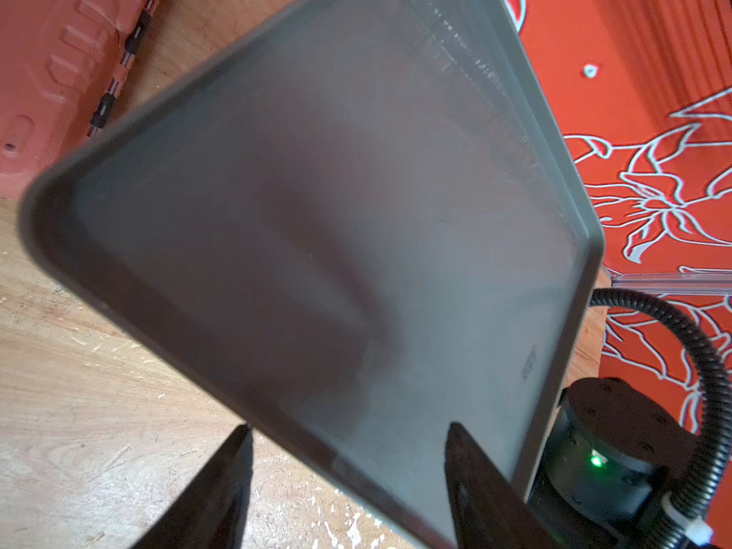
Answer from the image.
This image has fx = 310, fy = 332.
Operator: Depth-wise, the point at (x=259, y=178) or the point at (x=479, y=300): which comes first?
Robot: The point at (x=259, y=178)
Operator: Depth-wise, the point at (x=487, y=45) or the point at (x=707, y=307): which comes first?
Robot: The point at (x=487, y=45)
Operator: Depth-wise, the point at (x=589, y=203) or the point at (x=157, y=333): which comes first?
Robot: The point at (x=157, y=333)
Operator: From the camera, how far is the point at (x=248, y=58)?
Robot: 84 mm
Operator: Not the pixel distance, the real one: how far is the point at (x=589, y=203) from the point at (x=707, y=307)?
Robot: 778 mm
Operator: Next, the distance between the point at (x=157, y=333) and the point at (x=487, y=45).
Robot: 181 mm
